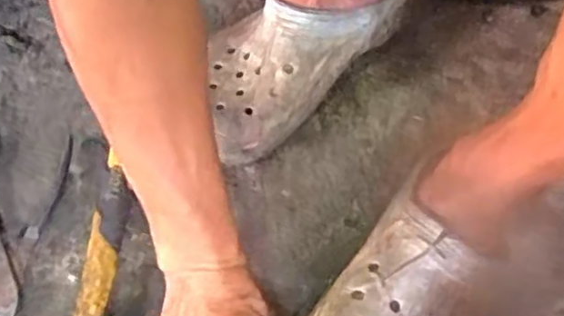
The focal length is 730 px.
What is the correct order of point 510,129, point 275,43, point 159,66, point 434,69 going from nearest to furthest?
1. point 159,66
2. point 510,129
3. point 275,43
4. point 434,69

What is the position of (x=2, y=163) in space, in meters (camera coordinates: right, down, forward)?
(-0.243, 0.005, 0.621)

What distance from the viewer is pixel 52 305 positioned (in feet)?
1.848

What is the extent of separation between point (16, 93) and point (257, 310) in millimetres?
330

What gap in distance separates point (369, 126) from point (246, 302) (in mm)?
229

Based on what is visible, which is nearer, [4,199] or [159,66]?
[159,66]

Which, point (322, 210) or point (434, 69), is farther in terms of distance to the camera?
point (434, 69)

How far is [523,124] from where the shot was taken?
0.440 m

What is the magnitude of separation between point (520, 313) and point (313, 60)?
256 millimetres

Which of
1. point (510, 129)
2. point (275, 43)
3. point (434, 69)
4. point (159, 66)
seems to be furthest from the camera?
point (434, 69)

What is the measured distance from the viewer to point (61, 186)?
611mm

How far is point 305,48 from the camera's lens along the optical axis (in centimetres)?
59.6

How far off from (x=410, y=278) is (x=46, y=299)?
284 mm

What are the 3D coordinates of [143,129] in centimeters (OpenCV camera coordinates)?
(-8.3, -1.7, 43.1)

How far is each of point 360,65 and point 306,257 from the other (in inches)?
7.61

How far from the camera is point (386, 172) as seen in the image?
626 mm

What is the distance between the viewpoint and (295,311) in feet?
1.843

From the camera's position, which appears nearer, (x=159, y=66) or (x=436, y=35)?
(x=159, y=66)

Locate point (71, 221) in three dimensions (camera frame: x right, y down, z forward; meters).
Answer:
(-0.175, 0.053, 0.601)

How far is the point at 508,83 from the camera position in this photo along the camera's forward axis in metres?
0.665

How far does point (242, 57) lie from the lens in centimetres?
62.3

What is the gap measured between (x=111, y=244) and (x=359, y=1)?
28.1 centimetres

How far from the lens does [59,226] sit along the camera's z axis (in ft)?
1.954
